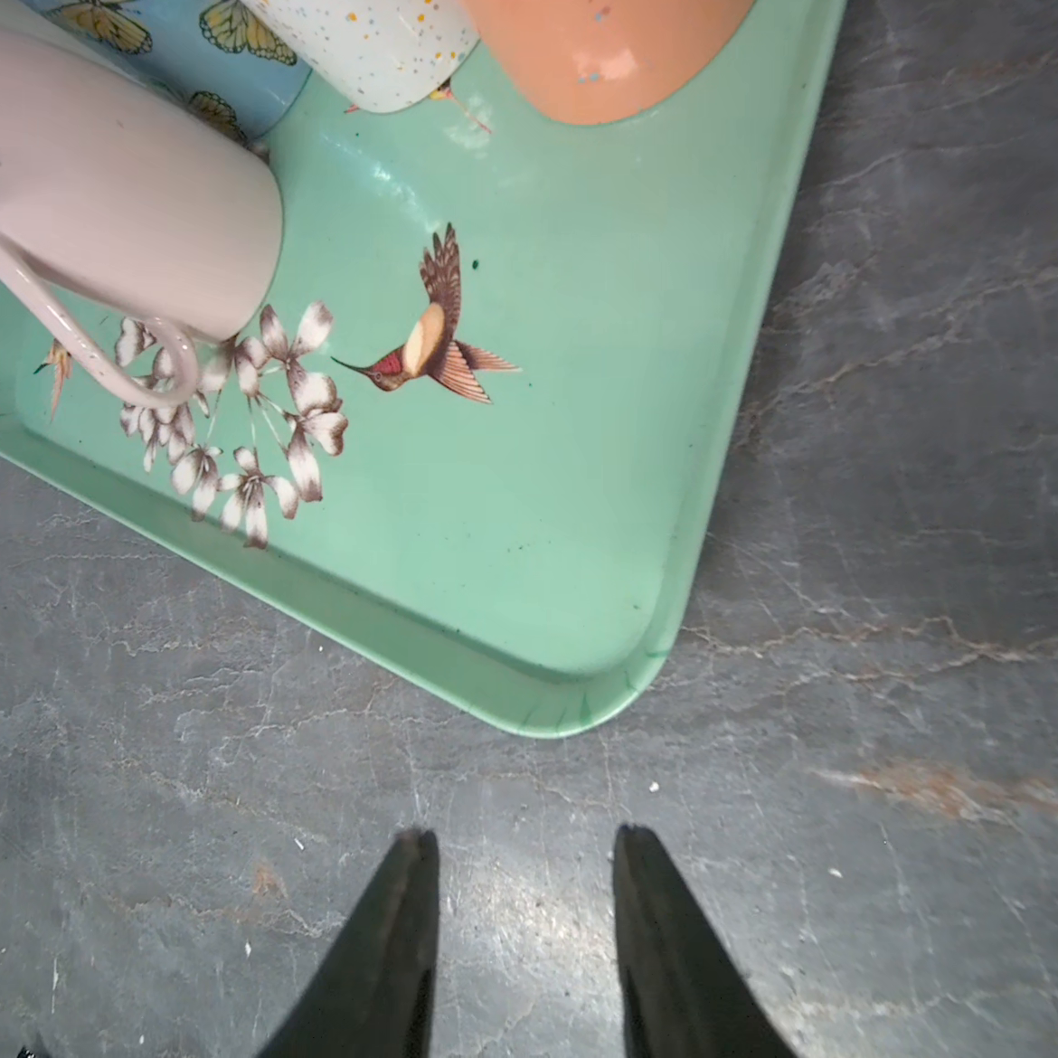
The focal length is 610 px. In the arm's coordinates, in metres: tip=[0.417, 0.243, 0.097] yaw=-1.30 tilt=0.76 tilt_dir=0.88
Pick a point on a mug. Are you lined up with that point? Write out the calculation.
Mug: at (108, 188)
Going straight down, the gripper lands at: (676, 748)
Offset right in the image ≈ -0.173 m
Offset up in the image ≈ 0.168 m
Image right, in the arm's axes = (cos(yaw), sin(yaw)) = (cos(-1.30), sin(-1.30)) = (0.267, -0.964)
Image up, in the arm's axes = (-sin(yaw), cos(yaw)) = (0.964, 0.267)
Move = offset right × image right + offset up × image up = -0.173 × (0.267, -0.964) + 0.168 × (0.964, 0.267) = (0.116, 0.212) m
New position = tip + move = (0.417, 0.243) + (0.116, 0.212) = (0.533, 0.455) m
Length of the move = √(0.116² + 0.212²) = 0.242 m
Lined up (within 0.02 m)? 0.242 ≥ 0.02, so no
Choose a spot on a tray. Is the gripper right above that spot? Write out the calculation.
Tray: at (520, 536)
Going straight down, the gripper lands at: (676, 748)
Offset right in the image ≈ -0.047 m
Offset up in the image ≈ 0.057 m
Image right, in the arm's axes = (cos(yaw), sin(yaw)) = (cos(-1.30), sin(-1.30)) = (0.267, -0.964)
Image up, in the arm's axes = (-sin(yaw), cos(yaw)) = (0.964, 0.267)
Move = offset right × image right + offset up × image up = -0.047 × (0.267, -0.964) + 0.057 × (0.964, 0.267) = (0.042, 0.061) m
New position = tip + move = (0.417, 0.243) + (0.042, 0.061) = (0.459, 0.304) m
Length of the move = √(0.042² + 0.061²) = 0.074 m
Lined up (within 0.02 m)? 0.074 ≥ 0.02, so no
